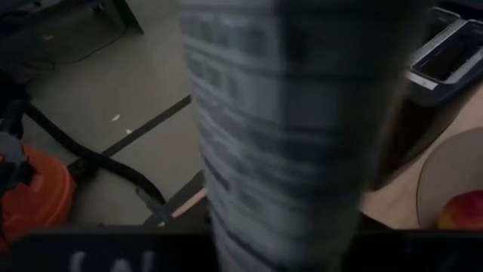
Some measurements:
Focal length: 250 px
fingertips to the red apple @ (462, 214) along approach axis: 4.3 inches.
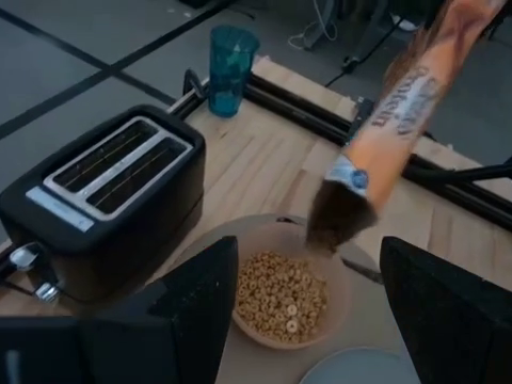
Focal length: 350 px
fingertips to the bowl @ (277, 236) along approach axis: 14.3 inches.
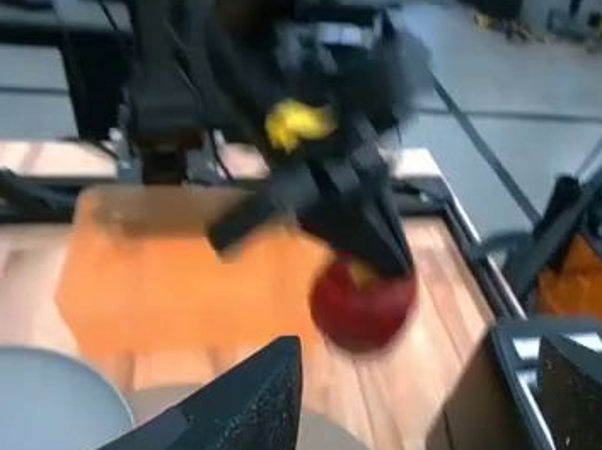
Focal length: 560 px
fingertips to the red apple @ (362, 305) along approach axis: 8.9 inches.
